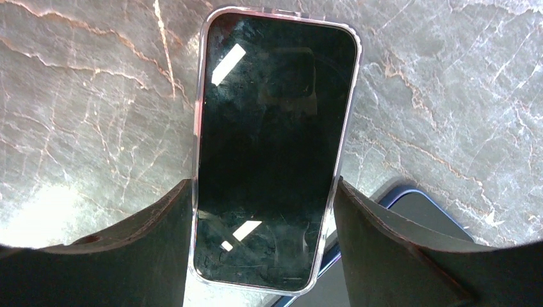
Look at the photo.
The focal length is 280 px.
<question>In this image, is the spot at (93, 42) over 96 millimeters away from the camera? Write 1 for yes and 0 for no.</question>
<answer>1</answer>
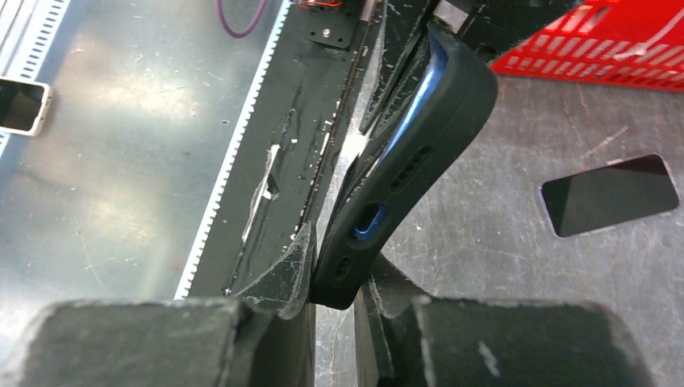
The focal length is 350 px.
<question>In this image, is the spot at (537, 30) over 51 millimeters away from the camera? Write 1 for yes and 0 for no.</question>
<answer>1</answer>
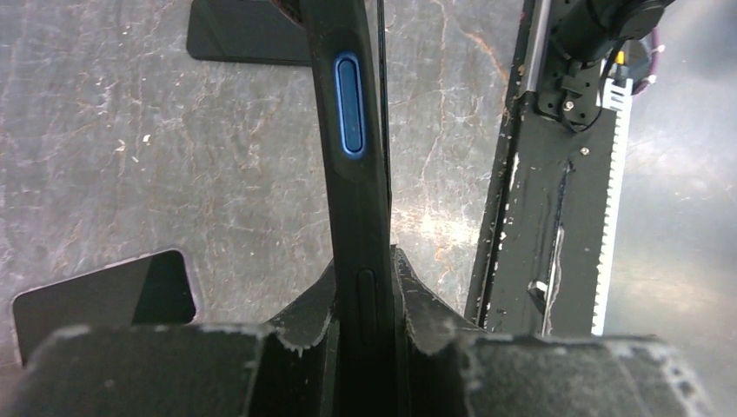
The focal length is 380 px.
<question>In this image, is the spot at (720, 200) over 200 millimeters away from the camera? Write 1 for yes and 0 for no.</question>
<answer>1</answer>
